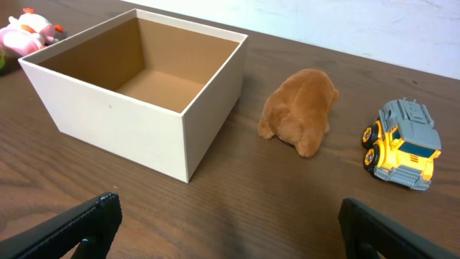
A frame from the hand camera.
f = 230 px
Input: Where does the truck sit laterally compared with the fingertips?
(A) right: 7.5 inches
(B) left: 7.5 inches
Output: (A)
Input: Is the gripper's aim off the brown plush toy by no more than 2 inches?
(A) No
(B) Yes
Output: (A)
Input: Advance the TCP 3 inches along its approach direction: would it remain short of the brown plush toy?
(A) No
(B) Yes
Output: (B)
